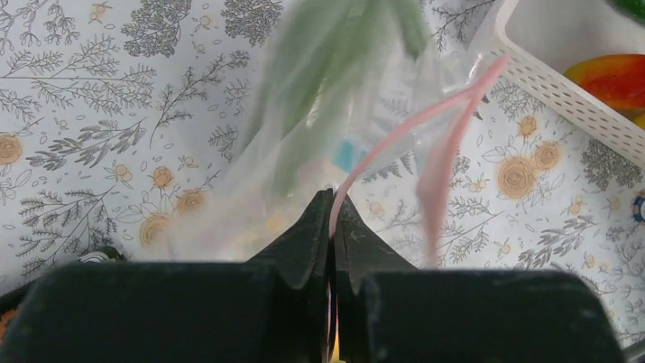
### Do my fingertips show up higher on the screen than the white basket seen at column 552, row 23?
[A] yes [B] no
B

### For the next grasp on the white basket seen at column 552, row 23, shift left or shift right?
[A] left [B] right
B

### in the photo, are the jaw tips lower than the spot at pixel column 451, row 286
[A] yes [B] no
B

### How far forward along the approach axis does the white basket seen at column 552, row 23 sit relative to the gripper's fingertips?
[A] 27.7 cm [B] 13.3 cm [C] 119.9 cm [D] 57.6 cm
A

